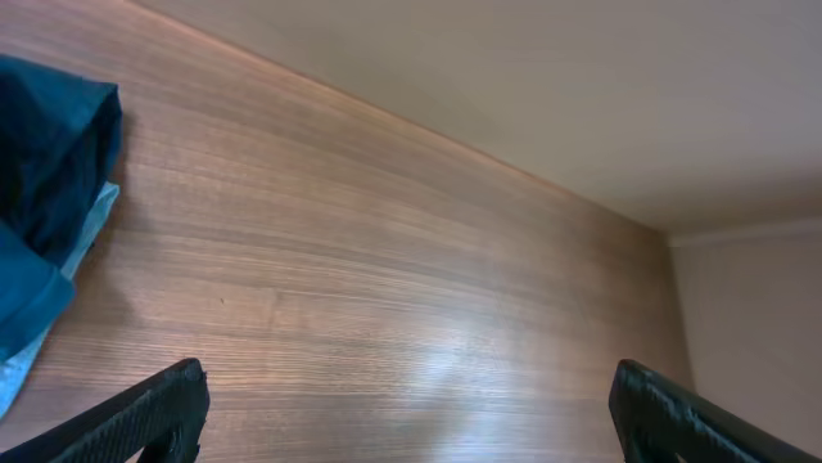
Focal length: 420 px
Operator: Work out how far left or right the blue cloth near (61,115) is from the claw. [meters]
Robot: Close to 0.270 m left.
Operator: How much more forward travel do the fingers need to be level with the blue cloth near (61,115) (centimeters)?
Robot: 25.4 cm from the fingertips.
